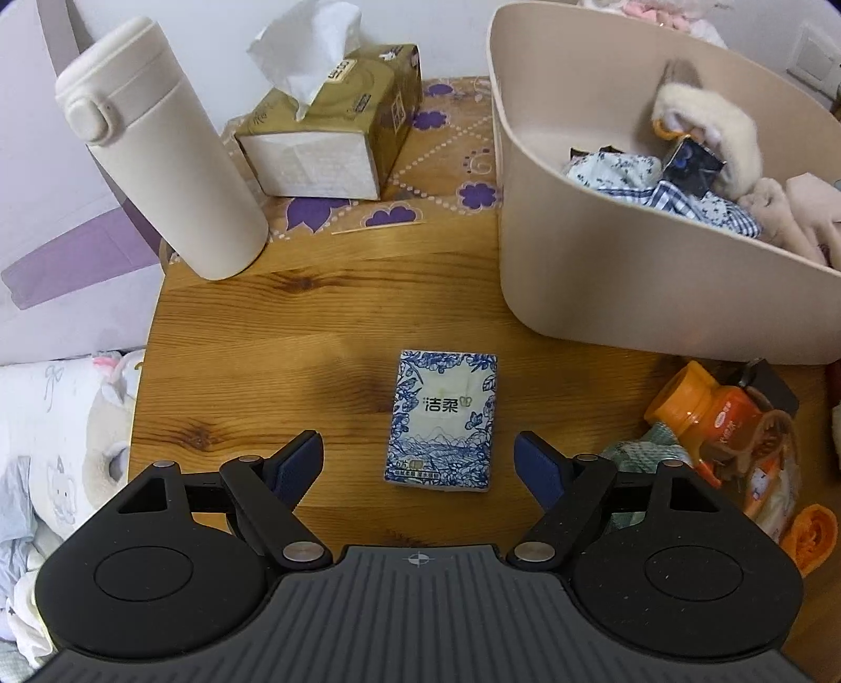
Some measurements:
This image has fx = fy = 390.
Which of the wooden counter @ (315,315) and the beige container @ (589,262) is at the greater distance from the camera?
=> wooden counter
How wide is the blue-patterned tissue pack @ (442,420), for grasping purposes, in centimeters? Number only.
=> 4.6
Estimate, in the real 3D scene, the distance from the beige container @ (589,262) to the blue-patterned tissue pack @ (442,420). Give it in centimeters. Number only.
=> 9.2
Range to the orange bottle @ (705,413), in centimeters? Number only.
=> 14.4
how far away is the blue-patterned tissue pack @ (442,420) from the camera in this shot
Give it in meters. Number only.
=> 0.172
